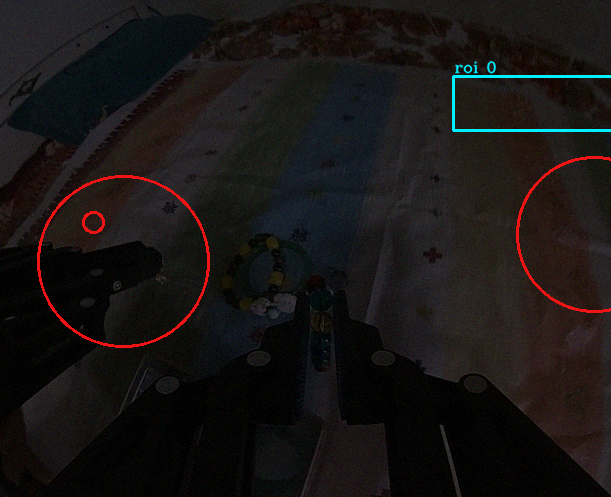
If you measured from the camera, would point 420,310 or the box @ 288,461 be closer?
box @ 288,461
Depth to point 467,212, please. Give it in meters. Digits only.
0.302
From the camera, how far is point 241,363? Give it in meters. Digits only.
0.078
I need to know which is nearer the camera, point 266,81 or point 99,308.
point 99,308
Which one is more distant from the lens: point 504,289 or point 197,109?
point 197,109
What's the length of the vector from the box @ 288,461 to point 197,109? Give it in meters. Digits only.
0.587
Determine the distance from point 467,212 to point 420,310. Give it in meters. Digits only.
0.138
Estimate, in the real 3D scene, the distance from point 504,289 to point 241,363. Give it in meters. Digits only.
0.274
